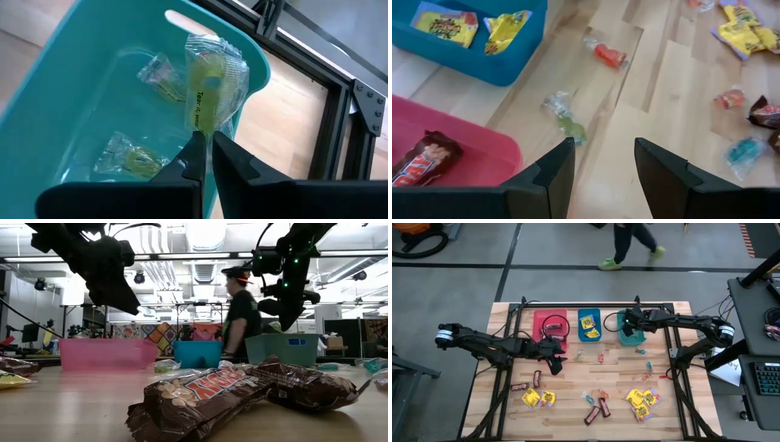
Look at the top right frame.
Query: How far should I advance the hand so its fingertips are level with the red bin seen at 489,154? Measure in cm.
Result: Something like 8 centimetres.
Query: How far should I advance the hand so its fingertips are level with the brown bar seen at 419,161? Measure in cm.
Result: Something like 5 centimetres.
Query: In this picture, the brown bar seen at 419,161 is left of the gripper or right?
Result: Left.
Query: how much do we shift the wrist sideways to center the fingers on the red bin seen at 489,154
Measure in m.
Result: 0.11 metres left, approximately.
